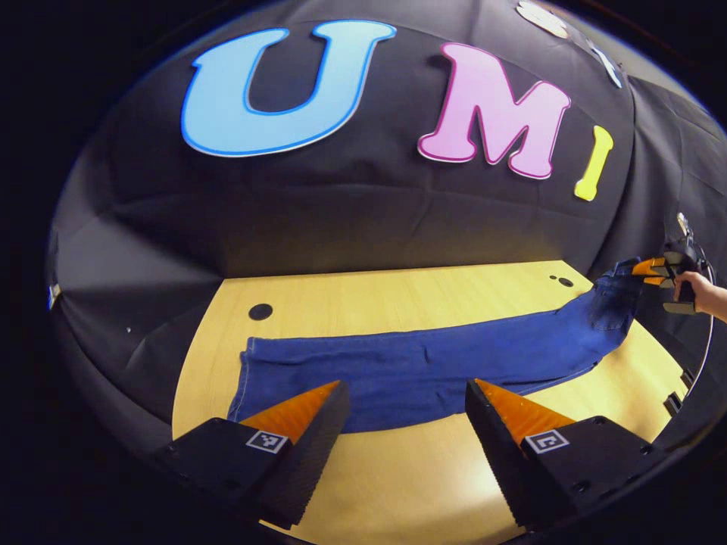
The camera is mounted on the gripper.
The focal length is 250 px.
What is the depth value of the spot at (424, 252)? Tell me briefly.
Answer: Approximately 563 mm.
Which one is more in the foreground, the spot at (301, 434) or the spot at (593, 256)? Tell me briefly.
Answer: the spot at (301, 434)
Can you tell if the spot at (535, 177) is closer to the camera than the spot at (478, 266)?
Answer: yes
